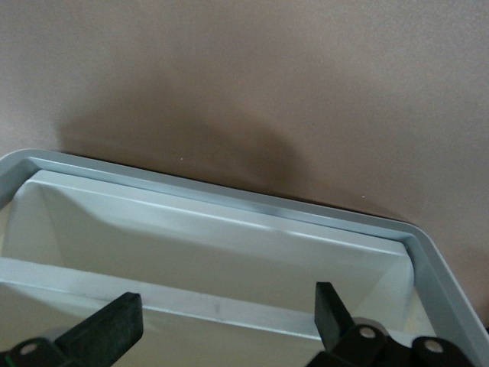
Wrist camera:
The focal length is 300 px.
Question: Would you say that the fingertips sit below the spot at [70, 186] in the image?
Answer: Yes.

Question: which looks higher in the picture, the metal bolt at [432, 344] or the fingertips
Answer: The fingertips.

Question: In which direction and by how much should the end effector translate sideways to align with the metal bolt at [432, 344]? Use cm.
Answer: 7.0 centimetres to the right.

